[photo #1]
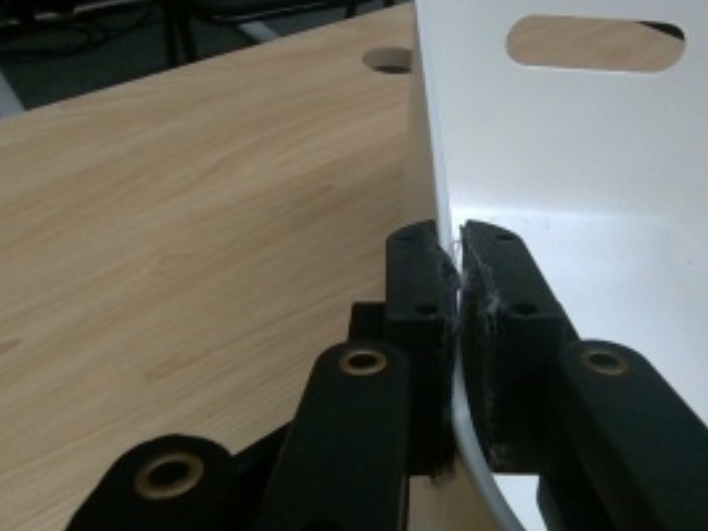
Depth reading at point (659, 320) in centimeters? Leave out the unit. 25.9
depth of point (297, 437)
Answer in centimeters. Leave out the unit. 6.2
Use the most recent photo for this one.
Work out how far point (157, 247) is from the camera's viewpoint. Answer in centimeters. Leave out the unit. 30.7
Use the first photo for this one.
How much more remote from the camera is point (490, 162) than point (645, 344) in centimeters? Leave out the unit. 4.0
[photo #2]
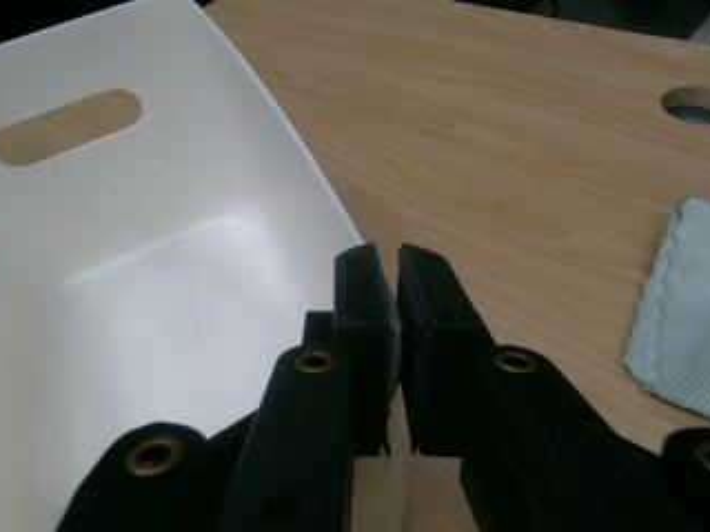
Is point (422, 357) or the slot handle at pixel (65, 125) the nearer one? point (422, 357)
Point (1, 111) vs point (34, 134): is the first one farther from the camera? no
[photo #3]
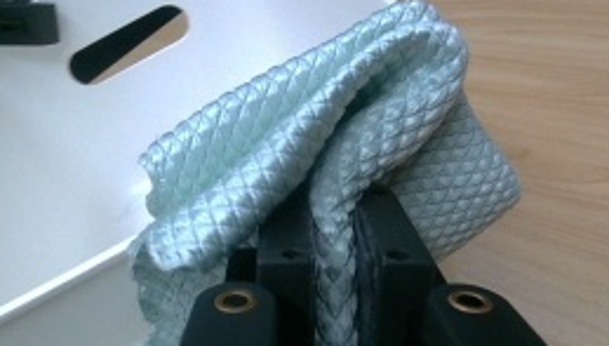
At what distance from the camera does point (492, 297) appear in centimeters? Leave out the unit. 7.2
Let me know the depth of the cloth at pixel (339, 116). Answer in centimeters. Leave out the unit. 9.6
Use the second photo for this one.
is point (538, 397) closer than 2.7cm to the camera no
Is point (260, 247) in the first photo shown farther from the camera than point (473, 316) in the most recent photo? yes
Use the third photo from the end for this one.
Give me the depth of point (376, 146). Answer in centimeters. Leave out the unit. 37.4
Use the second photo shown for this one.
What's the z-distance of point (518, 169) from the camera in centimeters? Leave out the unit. 33.8
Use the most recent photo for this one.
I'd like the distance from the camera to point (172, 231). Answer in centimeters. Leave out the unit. 8.9
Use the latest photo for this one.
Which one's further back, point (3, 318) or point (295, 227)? point (3, 318)
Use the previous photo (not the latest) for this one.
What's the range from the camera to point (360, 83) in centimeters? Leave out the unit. 43.8
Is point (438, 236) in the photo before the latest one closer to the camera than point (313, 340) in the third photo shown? no
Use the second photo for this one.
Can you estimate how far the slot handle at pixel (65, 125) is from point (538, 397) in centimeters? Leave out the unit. 53.1
